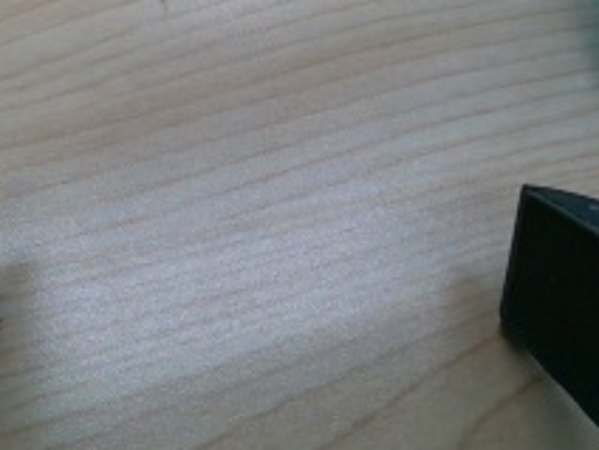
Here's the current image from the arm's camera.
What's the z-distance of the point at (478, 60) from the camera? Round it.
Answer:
13cm
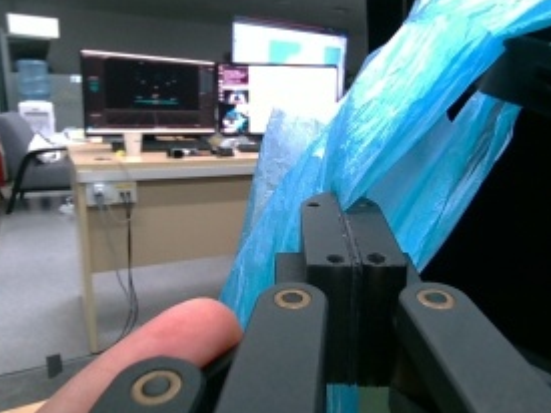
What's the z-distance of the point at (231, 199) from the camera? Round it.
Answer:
181cm
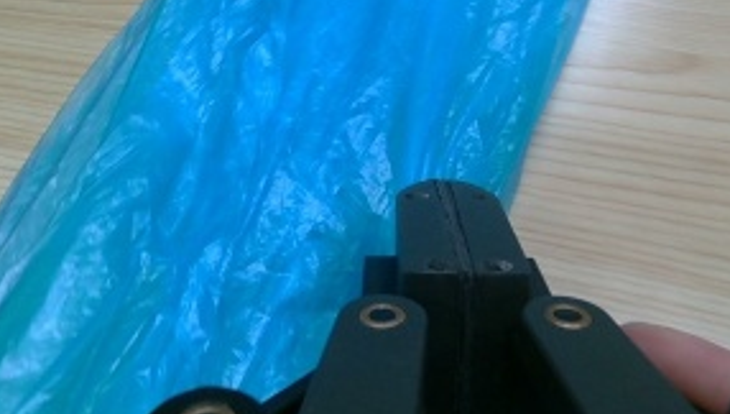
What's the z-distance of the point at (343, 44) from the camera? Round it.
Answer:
14cm
